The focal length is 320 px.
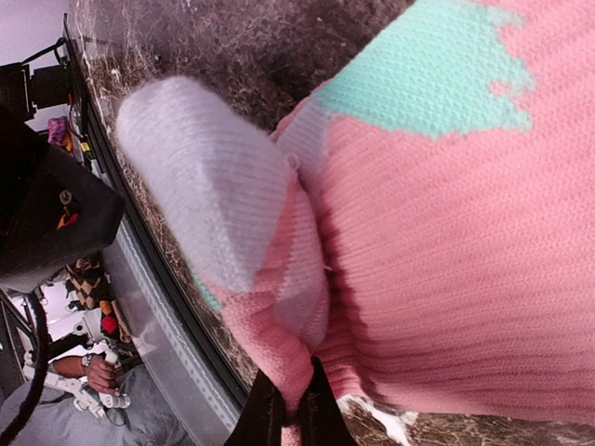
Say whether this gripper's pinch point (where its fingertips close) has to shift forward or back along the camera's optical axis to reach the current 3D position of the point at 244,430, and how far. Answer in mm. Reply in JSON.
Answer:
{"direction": "back", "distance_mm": 30}

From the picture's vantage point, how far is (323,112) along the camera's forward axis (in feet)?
0.226

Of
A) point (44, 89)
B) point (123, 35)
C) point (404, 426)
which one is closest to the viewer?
point (404, 426)

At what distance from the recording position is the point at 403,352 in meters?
0.071

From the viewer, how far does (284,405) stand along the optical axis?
2.82 inches

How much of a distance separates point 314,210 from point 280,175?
0.017 meters

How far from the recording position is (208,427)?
1.155 ft

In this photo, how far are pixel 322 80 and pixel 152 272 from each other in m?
0.258

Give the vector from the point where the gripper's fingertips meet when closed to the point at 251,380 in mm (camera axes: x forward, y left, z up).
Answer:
(97, 25, -51)

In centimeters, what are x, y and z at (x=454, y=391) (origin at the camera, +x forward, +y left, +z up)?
(6.4, -4.1, -4.2)

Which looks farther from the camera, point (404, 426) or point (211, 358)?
point (211, 358)

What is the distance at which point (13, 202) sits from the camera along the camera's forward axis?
93 mm

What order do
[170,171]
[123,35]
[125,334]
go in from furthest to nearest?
[125,334] → [123,35] → [170,171]

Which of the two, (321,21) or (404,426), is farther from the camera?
(404,426)

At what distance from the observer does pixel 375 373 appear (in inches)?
3.23

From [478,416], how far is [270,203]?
3.62 inches

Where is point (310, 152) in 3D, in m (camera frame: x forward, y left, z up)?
(0.074, -0.005, 0.017)

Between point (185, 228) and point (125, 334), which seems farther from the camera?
point (125, 334)

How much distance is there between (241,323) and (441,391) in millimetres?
54

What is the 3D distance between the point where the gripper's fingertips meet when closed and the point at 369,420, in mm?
51

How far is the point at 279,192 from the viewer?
6.4cm

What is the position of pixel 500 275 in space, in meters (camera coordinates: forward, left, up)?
(0.050, -0.039, -0.010)

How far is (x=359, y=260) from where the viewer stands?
0.239 ft

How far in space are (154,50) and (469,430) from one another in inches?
9.13

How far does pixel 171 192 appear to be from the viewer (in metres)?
0.058

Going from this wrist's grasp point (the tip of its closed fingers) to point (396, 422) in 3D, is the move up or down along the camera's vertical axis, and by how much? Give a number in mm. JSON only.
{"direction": "down", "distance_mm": 26}
